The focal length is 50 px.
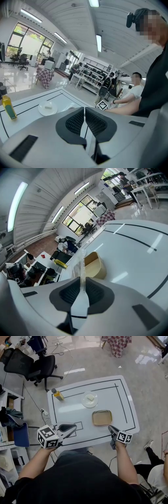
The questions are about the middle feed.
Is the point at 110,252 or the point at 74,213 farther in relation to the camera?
the point at 74,213

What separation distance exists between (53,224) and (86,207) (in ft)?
10.84

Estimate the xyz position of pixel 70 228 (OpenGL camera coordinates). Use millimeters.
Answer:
(-1289, 2230, -4297)

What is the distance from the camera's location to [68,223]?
415.1cm

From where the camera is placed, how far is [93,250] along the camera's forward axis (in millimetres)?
320

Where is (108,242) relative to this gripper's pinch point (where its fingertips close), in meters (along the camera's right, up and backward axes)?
(0.139, 0.101, -0.136)

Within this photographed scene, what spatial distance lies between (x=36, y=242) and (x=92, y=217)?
4629mm

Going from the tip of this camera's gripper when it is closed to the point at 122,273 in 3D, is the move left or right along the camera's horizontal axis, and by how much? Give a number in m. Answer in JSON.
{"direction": "right", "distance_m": 0.117}

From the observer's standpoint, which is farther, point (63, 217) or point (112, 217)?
point (63, 217)

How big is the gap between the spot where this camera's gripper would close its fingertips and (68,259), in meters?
1.72

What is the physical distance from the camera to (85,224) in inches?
145.48

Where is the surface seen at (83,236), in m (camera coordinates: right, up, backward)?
(-0.011, 1.437, -4.575)

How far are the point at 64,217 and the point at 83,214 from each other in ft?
5.76

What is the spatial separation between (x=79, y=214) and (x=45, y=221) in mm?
2894

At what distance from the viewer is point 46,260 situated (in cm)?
155.8

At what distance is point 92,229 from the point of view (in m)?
3.65

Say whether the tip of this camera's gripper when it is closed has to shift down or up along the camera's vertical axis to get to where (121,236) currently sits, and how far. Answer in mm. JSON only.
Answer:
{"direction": "up", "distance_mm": 128}

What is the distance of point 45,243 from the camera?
2695 millimetres

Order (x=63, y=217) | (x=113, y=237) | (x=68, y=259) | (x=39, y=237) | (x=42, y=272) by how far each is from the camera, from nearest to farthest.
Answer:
(x=113, y=237)
(x=42, y=272)
(x=68, y=259)
(x=39, y=237)
(x=63, y=217)

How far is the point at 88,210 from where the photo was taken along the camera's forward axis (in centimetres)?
367.6

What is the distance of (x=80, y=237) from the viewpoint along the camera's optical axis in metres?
4.63

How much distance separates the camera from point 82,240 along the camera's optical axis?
4594 millimetres

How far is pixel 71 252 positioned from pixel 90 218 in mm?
3902

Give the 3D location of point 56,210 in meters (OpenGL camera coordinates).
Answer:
(-1.789, 2.832, -2.506)

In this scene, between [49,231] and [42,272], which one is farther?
[49,231]

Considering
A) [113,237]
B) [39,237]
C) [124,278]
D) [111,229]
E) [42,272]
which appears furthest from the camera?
[39,237]

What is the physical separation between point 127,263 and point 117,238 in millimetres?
137
